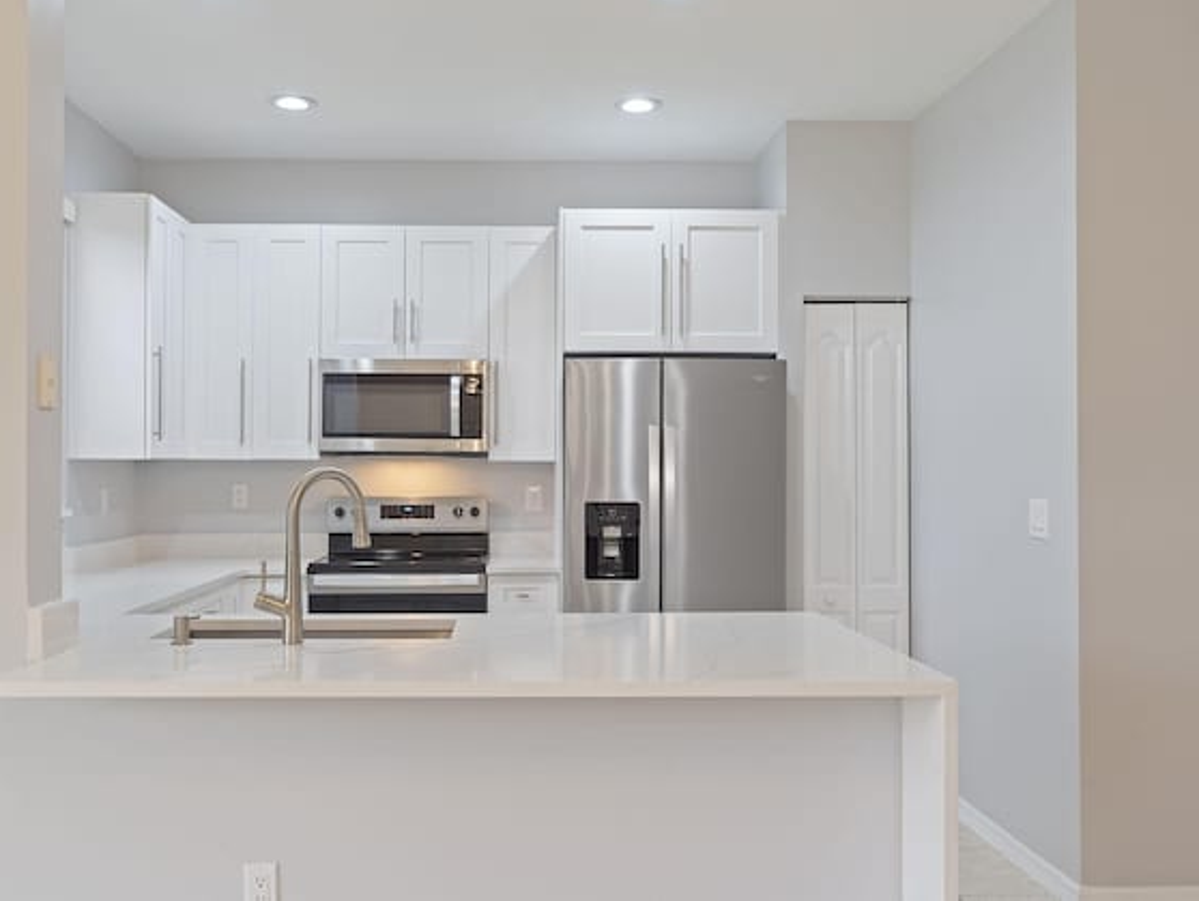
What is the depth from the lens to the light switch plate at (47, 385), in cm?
210.5
